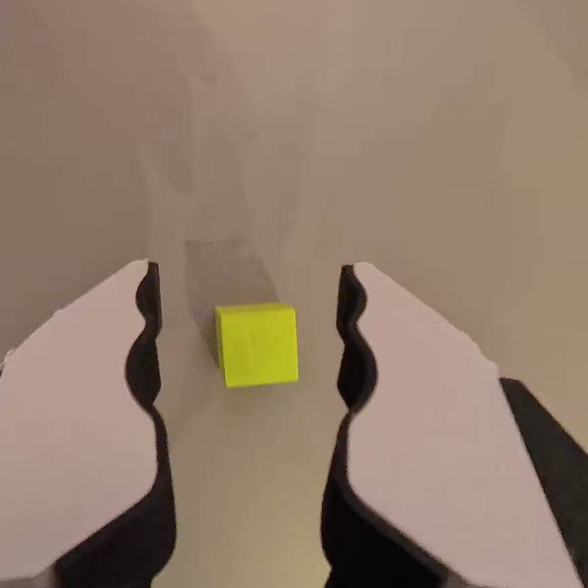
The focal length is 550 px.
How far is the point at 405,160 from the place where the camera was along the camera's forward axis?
0.712 feet

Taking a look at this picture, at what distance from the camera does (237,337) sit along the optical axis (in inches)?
7.24

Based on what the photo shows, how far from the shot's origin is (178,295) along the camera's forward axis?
203mm

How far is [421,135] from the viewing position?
218mm

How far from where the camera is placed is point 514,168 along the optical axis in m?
0.227
